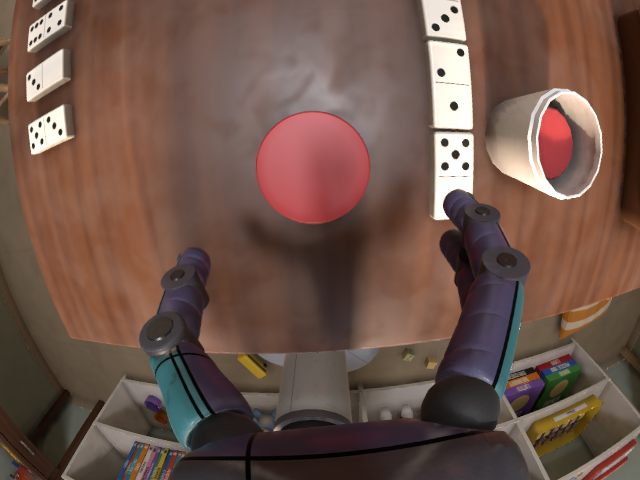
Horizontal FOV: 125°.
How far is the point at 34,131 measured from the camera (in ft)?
0.455

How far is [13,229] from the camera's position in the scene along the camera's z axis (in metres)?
0.959

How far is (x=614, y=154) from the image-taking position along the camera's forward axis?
15.2 cm

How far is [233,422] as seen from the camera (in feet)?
0.137

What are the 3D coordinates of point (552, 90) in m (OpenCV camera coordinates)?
(0.115, -0.074, 0.100)

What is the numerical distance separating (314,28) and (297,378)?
1.834 feet

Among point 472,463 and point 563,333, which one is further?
point 563,333

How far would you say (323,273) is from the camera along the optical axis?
18.8cm

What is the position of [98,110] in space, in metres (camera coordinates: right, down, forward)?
(-0.153, -0.090, 0.148)

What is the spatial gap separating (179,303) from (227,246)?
11.5cm

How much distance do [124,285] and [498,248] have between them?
0.790 ft

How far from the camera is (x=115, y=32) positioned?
0.423 ft

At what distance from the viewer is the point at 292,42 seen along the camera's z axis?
139mm

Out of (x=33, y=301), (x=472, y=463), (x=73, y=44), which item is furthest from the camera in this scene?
(x=33, y=301)

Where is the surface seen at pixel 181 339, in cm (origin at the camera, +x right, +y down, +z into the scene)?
(-3.2, 2.3, 6.0)

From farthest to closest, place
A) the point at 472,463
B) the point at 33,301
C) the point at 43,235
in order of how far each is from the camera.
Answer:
the point at 33,301 → the point at 43,235 → the point at 472,463

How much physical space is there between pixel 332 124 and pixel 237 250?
97mm

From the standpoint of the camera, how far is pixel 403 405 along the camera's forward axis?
1181 mm

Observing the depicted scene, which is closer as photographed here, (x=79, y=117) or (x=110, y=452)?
(x=79, y=117)

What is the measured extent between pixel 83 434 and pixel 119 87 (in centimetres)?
208.2

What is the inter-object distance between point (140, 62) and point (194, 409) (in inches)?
7.74

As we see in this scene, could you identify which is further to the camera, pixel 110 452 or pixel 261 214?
pixel 110 452

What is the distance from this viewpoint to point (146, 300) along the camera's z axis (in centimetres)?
19.9
